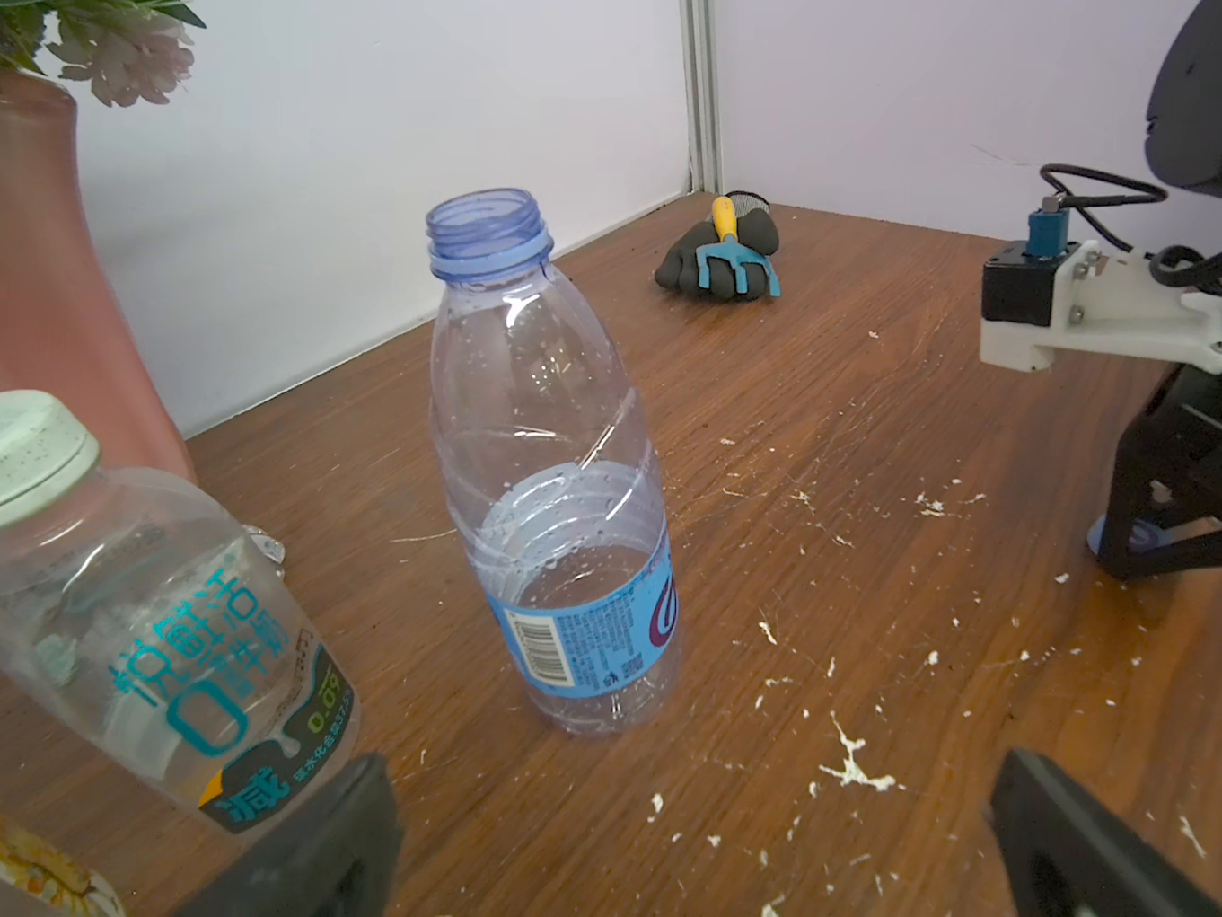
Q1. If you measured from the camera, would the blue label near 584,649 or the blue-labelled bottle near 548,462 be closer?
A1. The blue-labelled bottle.

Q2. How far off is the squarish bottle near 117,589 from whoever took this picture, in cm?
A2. Somewhere near 17.3 cm.

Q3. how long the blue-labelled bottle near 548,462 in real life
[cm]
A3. Roughly 19.0 cm at its longest.

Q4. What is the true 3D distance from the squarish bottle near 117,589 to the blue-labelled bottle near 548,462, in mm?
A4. It comes to 128 mm.

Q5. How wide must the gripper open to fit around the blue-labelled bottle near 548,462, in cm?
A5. About 6.3 cm.

